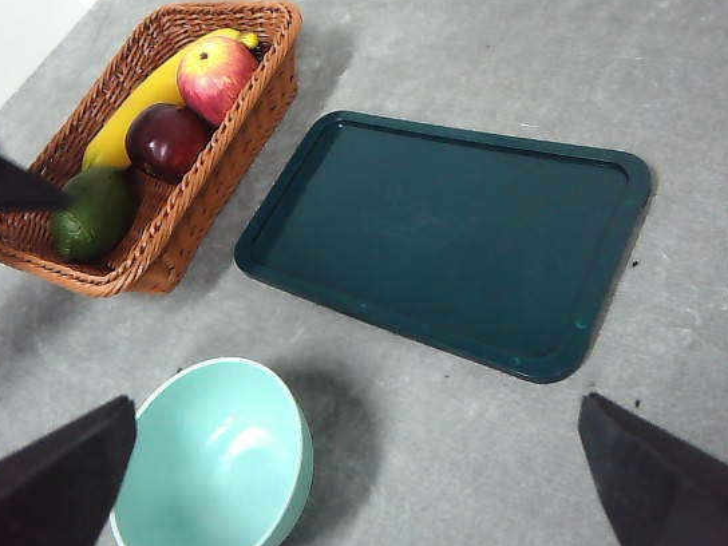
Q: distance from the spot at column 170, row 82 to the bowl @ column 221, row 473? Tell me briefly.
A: ~35.1 centimeters
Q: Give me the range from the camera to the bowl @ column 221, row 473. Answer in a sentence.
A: I'd say 38.0 centimeters.
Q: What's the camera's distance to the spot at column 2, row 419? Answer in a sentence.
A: It's roughly 47.5 centimeters from the lens.
